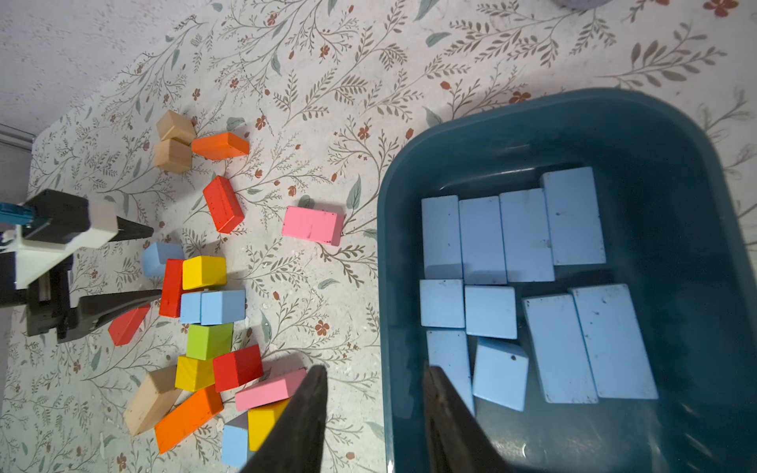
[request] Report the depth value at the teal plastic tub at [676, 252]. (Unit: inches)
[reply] approximately 5.5 in
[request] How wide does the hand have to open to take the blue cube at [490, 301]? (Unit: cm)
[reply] approximately 3.1 cm
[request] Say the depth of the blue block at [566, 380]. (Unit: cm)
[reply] approximately 16.5 cm
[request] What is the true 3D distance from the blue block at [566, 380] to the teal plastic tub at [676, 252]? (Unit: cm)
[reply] approximately 9.0 cm
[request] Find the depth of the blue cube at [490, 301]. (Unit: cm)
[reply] approximately 17.3 cm
